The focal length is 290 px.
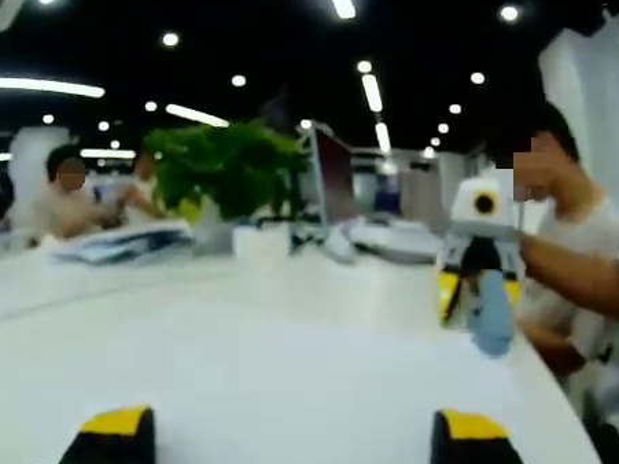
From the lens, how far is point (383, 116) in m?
5.230

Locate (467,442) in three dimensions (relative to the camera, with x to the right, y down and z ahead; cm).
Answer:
(5.2, 6.5, 6.5)

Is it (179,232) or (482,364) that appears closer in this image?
(482,364)

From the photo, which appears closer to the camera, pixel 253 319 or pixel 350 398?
pixel 350 398

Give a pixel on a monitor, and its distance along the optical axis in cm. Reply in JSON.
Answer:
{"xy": [330, 176], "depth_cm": 67.0}

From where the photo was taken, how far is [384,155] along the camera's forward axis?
224.43 inches

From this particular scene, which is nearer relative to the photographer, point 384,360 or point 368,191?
point 384,360

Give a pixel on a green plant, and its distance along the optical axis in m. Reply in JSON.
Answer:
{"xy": [225, 172], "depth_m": 0.480}

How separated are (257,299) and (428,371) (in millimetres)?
189

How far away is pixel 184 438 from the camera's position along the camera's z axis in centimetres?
10.1

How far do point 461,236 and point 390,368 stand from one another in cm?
20.6

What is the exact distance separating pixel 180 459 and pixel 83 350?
0.461 ft

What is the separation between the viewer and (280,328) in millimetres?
228

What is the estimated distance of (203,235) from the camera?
1.852ft

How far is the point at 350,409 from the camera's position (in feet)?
0.428

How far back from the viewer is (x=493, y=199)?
0.272 metres

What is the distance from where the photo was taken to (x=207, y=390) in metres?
0.141

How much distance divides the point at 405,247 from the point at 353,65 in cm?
400.6

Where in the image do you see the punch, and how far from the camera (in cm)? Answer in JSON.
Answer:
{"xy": [492, 317], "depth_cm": 17.1}

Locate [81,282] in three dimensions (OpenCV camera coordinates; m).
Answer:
(-0.335, 0.058, 0.328)
